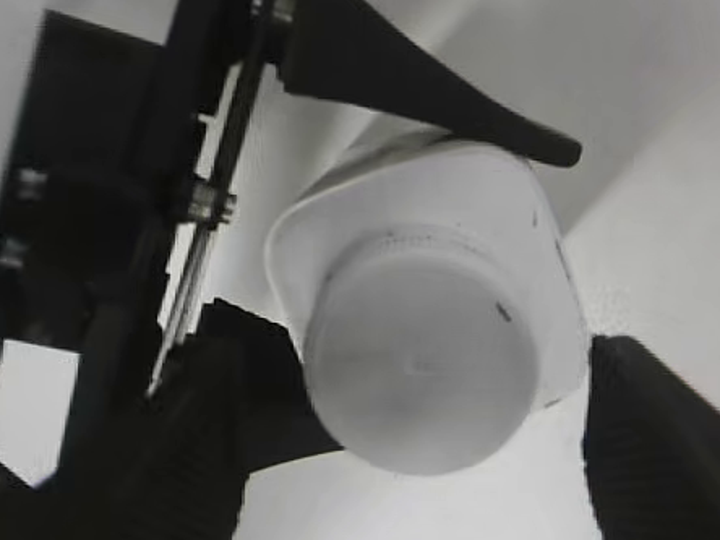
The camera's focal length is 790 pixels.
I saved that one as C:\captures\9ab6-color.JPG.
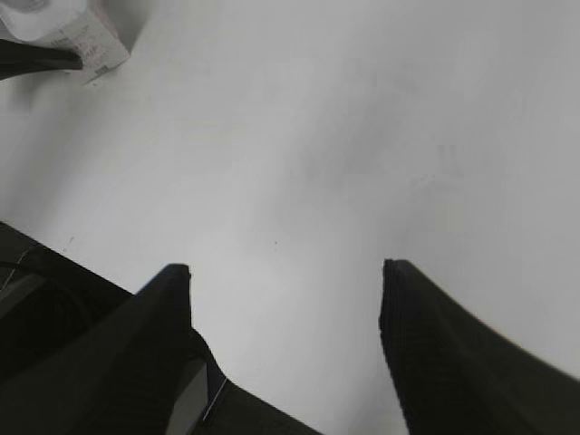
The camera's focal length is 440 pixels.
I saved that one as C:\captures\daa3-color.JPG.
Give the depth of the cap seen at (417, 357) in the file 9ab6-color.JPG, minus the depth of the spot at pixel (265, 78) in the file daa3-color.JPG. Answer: -10.5 in.
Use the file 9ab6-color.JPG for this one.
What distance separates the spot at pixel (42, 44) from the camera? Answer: ~5.6 in.
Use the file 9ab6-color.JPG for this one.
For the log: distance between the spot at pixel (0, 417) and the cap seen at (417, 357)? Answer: ~8.5 in.
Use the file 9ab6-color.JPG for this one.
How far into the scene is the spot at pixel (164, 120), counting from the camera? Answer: ~5.7 in.
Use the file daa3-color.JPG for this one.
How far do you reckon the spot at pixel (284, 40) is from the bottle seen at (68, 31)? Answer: ~6.8 in.
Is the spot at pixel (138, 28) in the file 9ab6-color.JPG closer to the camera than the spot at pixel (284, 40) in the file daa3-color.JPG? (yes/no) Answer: Yes.
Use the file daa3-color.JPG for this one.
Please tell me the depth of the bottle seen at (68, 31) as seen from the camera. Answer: ~12.4 in.
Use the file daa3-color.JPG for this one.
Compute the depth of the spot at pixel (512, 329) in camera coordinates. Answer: ~15.2 in.
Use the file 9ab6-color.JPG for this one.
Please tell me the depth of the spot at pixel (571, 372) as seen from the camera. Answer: ~6.1 in.
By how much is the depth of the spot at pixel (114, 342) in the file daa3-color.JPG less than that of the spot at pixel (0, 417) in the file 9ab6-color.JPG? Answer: 8.4 in.
